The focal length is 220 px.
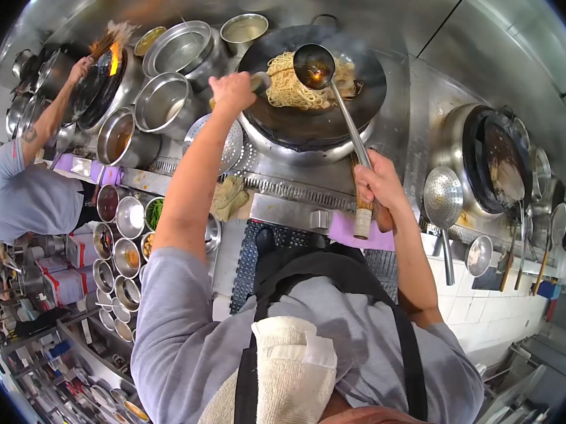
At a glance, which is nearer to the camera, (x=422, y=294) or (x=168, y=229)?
(x=168, y=229)

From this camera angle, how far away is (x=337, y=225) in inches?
25.61

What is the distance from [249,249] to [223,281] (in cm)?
31.3

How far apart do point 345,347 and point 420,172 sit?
66.8 centimetres

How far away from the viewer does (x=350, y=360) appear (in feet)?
0.607

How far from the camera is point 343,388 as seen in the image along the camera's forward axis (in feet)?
0.500

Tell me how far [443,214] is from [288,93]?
0.724 meters

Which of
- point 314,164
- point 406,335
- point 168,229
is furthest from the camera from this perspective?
point 314,164

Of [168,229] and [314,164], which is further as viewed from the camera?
[314,164]

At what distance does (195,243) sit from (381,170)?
349 mm

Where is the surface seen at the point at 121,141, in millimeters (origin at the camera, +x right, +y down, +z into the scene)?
(-663, -285, 671)

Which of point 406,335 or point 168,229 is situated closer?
point 406,335

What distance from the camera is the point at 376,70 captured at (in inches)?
19.68

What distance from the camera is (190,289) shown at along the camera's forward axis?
0.249m

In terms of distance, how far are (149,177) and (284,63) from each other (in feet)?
2.050

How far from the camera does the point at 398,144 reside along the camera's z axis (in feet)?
2.319

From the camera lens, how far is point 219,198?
64.9 cm

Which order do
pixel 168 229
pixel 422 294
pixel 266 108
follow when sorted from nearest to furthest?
1. pixel 168 229
2. pixel 422 294
3. pixel 266 108

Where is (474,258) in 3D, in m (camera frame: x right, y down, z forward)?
(0.751, 0.187, 0.589)

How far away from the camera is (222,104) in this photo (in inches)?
14.92

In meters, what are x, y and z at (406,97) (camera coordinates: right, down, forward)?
(0.501, -0.470, 0.687)

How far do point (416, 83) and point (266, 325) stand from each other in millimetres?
920

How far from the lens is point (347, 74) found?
57.1cm
